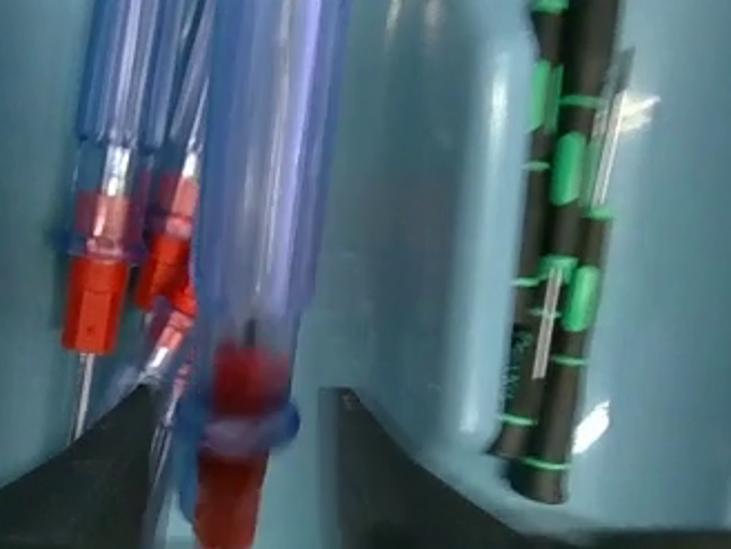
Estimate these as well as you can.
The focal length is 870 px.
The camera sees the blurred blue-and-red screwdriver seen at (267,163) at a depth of 12.2 cm.
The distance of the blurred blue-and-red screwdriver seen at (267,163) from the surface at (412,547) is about 6.2 cm.
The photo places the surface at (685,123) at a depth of 28.5 cm.
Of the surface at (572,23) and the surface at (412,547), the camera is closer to the surface at (412,547).
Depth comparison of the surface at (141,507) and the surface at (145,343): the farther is the surface at (145,343).
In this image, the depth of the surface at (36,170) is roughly 21.1 cm.
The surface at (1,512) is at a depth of 8.5 cm.
